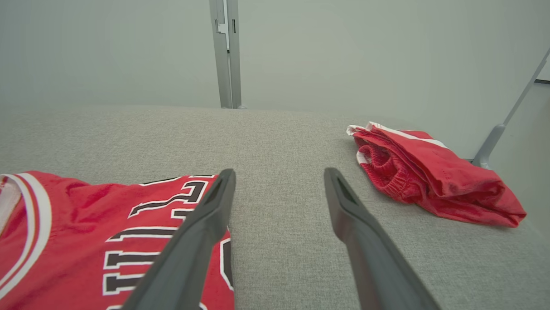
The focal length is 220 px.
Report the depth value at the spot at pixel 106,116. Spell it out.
fifteen inches

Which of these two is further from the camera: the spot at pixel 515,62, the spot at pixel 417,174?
the spot at pixel 515,62

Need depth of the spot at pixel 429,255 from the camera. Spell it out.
eight inches

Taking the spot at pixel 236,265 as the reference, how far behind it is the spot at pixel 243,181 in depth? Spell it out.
three inches

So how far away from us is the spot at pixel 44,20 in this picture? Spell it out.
twenty-two inches

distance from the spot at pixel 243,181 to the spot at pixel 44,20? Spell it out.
thirty-one inches

